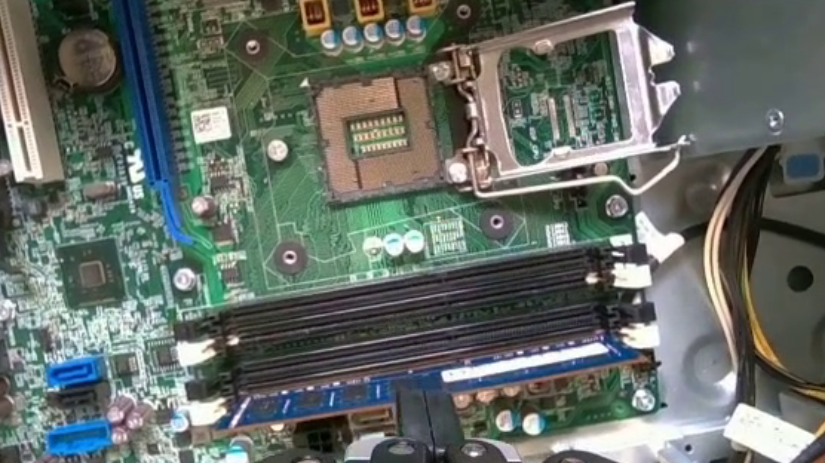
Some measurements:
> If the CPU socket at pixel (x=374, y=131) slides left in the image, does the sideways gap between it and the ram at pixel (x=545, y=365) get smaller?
No.
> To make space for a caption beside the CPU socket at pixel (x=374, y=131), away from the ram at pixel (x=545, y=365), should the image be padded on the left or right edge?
Left.
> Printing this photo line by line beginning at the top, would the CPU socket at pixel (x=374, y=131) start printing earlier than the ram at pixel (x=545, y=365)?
Yes.
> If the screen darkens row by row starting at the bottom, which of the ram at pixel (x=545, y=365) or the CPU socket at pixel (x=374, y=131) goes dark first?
The ram.
